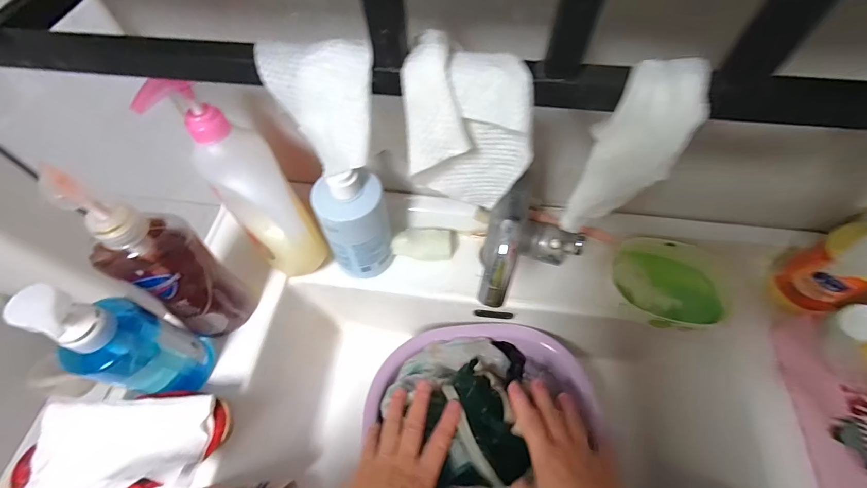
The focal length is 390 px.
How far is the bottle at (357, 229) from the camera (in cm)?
43.8
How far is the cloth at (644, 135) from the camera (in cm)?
23.5
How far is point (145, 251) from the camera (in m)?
0.342
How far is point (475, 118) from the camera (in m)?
0.226
